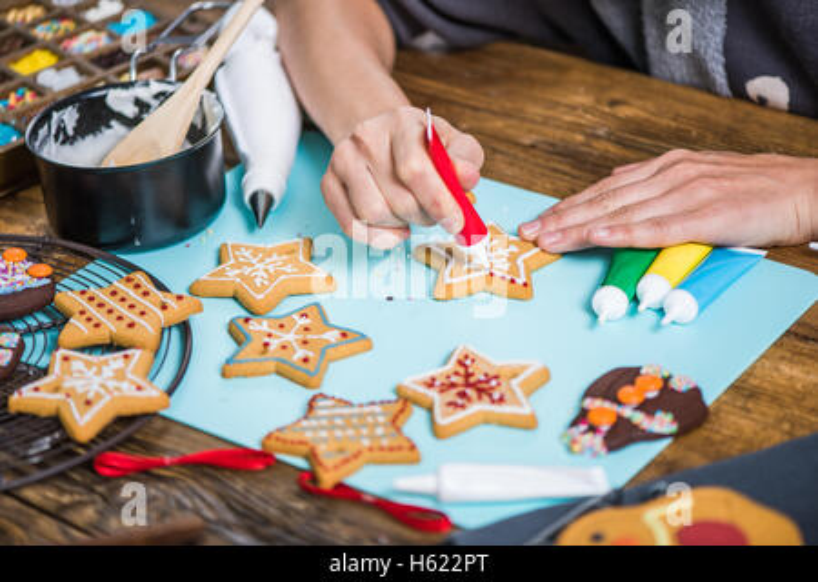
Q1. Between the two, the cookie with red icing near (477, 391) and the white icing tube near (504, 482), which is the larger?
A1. The white icing tube.

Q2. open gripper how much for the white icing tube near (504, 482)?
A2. Approximately 0.017m.

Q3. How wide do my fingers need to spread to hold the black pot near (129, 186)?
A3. Approximately 0.114m.

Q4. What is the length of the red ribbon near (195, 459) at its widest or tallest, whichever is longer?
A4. Approximately 0.091m.

